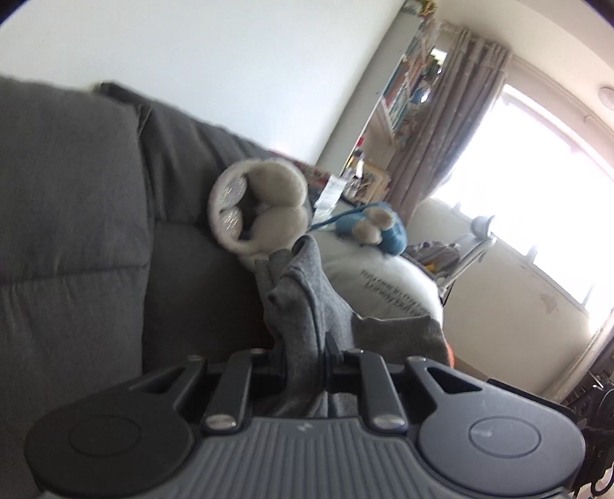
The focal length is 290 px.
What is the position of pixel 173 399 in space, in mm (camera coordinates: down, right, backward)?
(34, -35, -66)

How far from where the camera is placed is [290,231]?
0.468 meters

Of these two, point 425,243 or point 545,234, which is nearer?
point 425,243

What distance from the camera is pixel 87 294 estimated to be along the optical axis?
0.226 m

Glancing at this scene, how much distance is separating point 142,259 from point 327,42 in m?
0.871

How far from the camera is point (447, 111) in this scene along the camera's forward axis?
1.687m

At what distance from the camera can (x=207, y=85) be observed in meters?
0.494

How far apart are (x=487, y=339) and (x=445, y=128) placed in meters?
1.701

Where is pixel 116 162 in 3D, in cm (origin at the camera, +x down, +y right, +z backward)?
(-11.8, -20.3, -24.8)

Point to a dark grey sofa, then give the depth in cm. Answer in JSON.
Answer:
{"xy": [77, 230], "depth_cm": 20.6}

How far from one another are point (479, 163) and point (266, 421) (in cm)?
246.3

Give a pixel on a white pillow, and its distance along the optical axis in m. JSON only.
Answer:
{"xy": [383, 291], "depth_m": 0.430}

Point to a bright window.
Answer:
[544,184]

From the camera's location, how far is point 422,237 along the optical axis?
2094 millimetres

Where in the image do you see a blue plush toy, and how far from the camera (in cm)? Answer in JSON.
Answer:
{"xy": [379, 228], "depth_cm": 49.0}

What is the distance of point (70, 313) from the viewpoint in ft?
0.671

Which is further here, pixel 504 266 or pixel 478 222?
pixel 504 266

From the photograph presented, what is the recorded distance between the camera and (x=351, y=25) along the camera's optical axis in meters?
0.730

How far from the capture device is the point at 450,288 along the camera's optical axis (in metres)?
1.431

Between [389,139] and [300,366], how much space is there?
202.6 centimetres

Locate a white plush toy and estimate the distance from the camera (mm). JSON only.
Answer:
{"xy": [265, 207], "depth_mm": 476}

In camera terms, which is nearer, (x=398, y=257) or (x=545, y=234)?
(x=398, y=257)
